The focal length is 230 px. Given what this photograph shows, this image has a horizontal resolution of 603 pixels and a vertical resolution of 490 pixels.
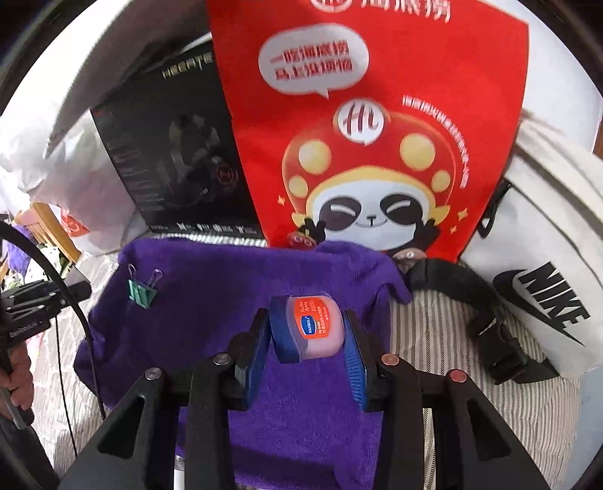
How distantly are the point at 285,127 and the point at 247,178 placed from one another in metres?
0.064

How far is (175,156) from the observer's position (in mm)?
203

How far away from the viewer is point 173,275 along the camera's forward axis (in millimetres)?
256

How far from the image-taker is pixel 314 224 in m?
0.218

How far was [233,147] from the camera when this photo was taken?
19.0 cm

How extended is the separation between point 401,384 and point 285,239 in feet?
0.656

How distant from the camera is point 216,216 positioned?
26.8cm

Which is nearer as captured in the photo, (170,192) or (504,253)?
(504,253)

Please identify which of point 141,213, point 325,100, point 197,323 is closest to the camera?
point 325,100

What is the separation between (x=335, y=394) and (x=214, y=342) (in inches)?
4.91

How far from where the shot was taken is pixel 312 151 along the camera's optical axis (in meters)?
0.166

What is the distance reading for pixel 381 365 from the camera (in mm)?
76

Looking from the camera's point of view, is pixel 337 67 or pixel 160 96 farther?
pixel 160 96

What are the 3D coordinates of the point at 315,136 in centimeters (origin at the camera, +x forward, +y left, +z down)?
(15.6, -0.7, -8.9)

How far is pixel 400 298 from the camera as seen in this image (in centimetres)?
21.1

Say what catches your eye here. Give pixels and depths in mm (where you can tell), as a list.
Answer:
- green binder clip (141, 288): 226 mm
- black strap (470, 297): 198 mm
- white Nike bag (546, 264)
- blue lid (284, 330): 106 mm
- purple towel (207, 320): 219 mm

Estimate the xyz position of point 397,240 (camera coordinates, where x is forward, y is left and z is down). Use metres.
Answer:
(0.215, -0.089, -0.016)

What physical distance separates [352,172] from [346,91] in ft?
0.213
